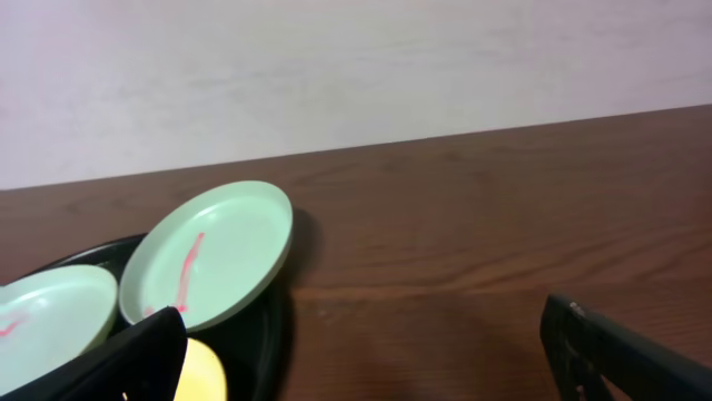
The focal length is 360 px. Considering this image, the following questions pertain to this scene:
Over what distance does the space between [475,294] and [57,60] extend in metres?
0.692

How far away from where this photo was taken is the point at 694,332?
0.844ft

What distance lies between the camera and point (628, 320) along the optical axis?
272 mm

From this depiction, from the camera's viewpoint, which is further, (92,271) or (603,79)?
(603,79)

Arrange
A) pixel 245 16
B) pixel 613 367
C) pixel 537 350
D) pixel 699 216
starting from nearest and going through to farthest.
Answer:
pixel 613 367, pixel 537 350, pixel 699 216, pixel 245 16

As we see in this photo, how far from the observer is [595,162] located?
0.476 meters

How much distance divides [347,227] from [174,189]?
33.0 cm

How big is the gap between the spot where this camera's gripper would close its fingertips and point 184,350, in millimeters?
45

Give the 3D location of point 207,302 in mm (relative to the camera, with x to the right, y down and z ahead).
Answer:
(-133, 95, 330)

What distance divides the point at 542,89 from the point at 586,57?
2.87 inches

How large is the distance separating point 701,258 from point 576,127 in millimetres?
312

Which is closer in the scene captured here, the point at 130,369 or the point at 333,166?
the point at 130,369

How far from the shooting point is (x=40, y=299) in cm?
37.8

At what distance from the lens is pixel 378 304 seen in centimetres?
32.2

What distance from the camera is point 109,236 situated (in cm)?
48.7

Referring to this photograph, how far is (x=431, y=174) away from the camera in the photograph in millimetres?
512

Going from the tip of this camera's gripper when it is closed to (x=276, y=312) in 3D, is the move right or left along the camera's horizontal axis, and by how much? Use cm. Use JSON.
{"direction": "left", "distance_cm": 6.7}

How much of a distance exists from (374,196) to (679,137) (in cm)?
43.8

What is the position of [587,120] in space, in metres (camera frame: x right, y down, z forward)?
(0.388, -0.129, 0.590)

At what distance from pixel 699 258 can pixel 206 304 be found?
0.440m

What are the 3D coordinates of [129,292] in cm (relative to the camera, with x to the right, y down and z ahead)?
(-21.6, 9.0, 34.6)

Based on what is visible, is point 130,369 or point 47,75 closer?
point 130,369

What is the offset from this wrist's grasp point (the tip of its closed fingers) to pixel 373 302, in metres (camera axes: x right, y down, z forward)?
(0.019, 0.058, 0.230)

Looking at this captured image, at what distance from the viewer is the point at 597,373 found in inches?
3.09

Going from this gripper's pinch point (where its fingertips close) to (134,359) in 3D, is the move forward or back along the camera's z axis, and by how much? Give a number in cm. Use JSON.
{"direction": "back", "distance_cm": 2.0}

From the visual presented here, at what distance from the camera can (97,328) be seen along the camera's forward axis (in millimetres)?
330

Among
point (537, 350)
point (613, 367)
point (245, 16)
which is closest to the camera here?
point (613, 367)
